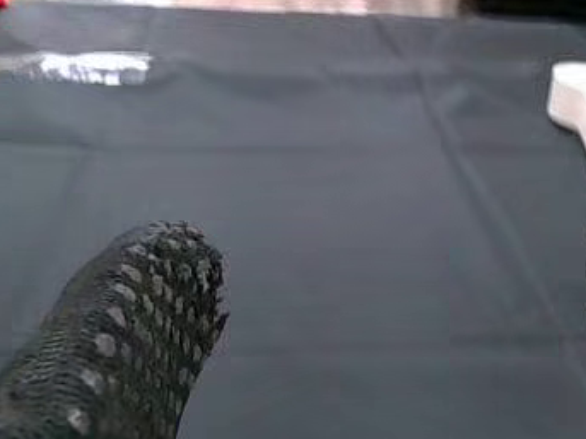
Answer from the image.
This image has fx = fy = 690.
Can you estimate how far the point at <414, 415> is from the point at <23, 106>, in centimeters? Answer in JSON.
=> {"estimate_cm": 36.0}
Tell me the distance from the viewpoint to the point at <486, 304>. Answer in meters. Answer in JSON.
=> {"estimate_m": 0.319}
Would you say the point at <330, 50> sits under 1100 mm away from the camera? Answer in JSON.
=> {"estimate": true}
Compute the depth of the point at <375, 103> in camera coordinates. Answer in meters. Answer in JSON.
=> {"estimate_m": 0.526}
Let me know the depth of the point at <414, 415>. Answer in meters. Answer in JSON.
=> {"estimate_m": 0.259}
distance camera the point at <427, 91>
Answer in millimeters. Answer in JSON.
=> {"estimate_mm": 553}
